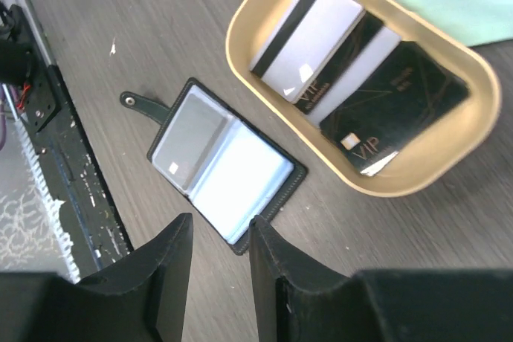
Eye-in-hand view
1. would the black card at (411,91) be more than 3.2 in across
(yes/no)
no
